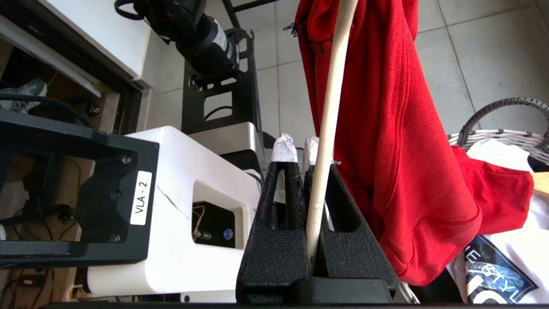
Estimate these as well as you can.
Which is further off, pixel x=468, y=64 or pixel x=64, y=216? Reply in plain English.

Of the two, pixel x=468, y=64 and pixel x=64, y=216, the farther is pixel x=64, y=216.

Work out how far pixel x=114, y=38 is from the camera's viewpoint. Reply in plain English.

The depth of pixel x=114, y=38 is 114.3 centimeters.

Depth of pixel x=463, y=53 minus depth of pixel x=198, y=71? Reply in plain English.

With pixel x=198, y=71 set to zero depth, pixel x=463, y=53 sits at 36.5 centimeters.

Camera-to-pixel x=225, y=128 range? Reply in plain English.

Pixel x=225, y=128 is at a depth of 49.4 centimeters.

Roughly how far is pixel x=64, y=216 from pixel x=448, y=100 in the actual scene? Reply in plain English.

In the real scene, pixel x=64, y=216 and pixel x=448, y=100 are separated by 148.6 centimeters, point to point.

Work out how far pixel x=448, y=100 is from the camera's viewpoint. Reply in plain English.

Looking through the camera, pixel x=448, y=100 is about 86.9 centimeters away.

